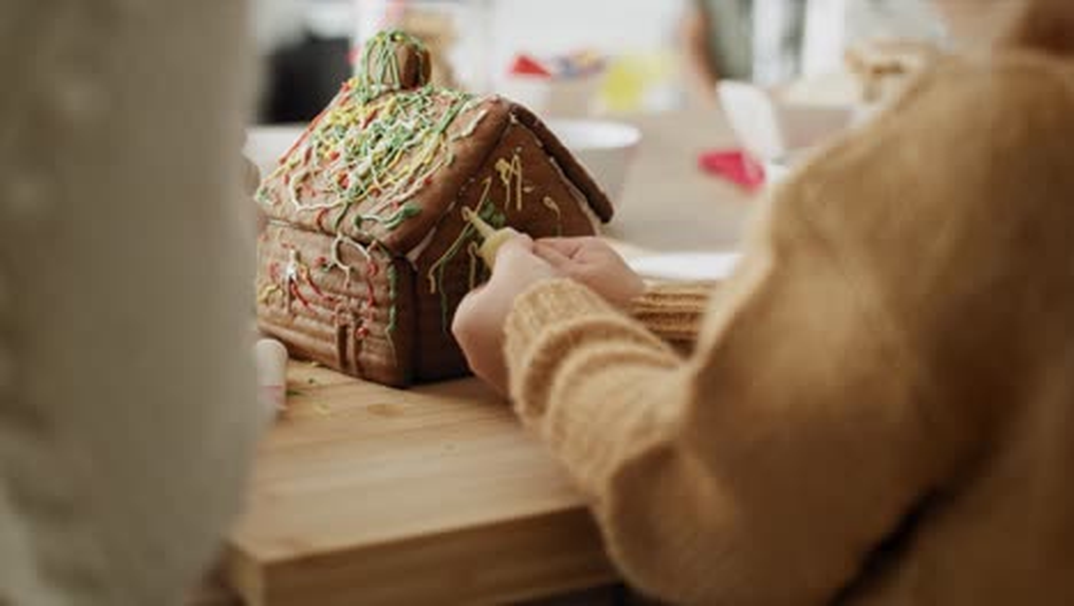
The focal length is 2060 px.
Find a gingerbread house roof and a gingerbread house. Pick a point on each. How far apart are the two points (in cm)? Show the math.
Gingerbread house roof: pixel (400, 152), depth ≈ 120.6 cm
Gingerbread house: pixel (405, 216), depth ≈ 116.4 cm
Gap in the image plane ≈ 4.0 cm
Depth gap = 120.6 - 116.4 = 4.2 cm
Distance = √(gap in the image plane² + depth gap²) = √(4.0² + 4.2²) = 5.8 cm
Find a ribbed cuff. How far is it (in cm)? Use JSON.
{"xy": [549, 311], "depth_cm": 106.4}
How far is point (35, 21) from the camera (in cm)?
79.4
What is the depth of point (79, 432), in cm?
82.6
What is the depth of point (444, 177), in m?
1.176
